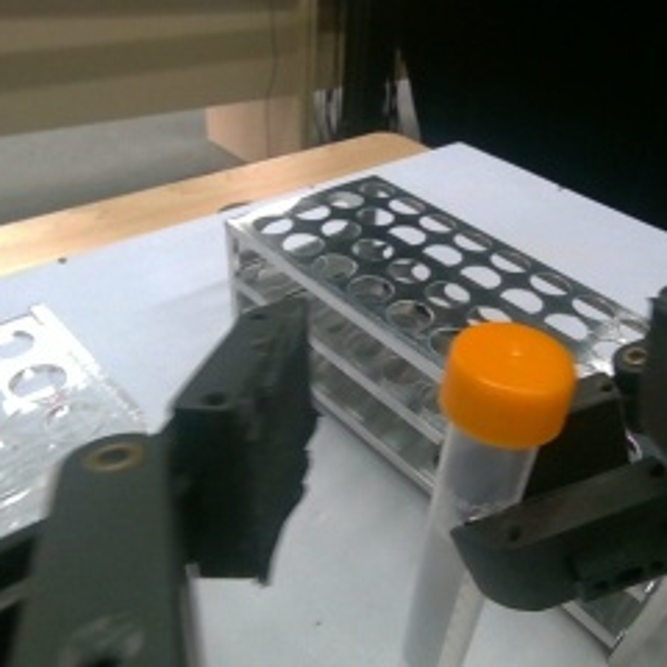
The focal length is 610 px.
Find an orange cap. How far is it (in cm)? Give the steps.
Position in the image: (509, 382)
Endpoints: (444, 369), (569, 400)
Apparent size = sqrt((569 - 444)^2 + (400 - 369)^2) = 129 px
Actual size ≈ 2.0 cm
Distance = focal length * actual size / apparent size = 610 * 2.0 / 129 = 9.5 cm
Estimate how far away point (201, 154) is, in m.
2.146
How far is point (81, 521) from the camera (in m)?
0.063
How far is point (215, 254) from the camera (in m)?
0.400
